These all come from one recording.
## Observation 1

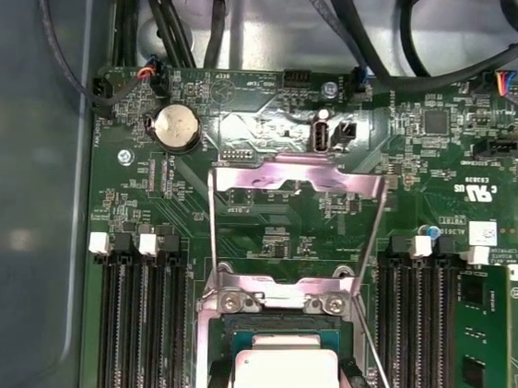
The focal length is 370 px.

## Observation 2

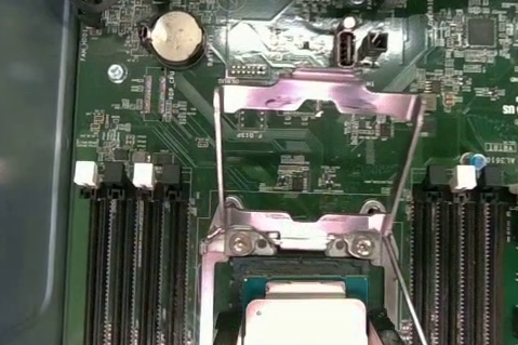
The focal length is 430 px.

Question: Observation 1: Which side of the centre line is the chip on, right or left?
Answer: Right.

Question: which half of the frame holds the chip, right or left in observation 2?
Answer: Right.

